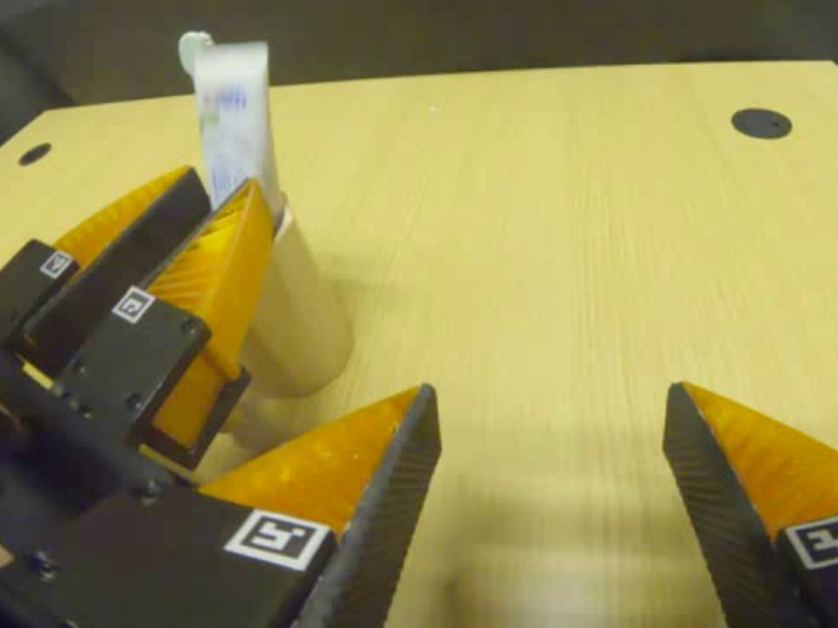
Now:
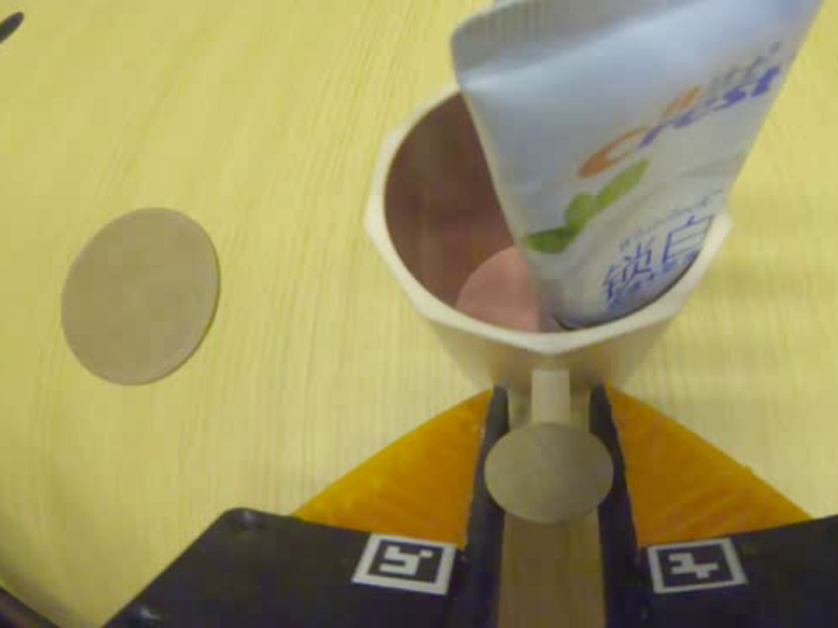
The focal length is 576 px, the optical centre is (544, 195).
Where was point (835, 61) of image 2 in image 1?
[576, 196]
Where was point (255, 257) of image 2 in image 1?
hidden
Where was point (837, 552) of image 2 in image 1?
on the gripper
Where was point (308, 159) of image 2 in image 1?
hidden
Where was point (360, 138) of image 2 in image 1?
hidden
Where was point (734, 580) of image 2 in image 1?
on the gripper
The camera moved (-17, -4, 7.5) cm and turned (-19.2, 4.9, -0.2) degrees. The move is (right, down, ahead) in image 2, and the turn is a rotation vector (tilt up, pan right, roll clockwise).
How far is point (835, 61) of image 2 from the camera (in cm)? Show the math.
Match in image 1: (576, 196)
Lens distortion: too large to triangulate
Depth by eye ≈ 28.2 cm
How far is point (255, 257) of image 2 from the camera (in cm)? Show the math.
Match in image 1: hidden, so can't triangulate
Depth by eye ≈ 20.6 cm
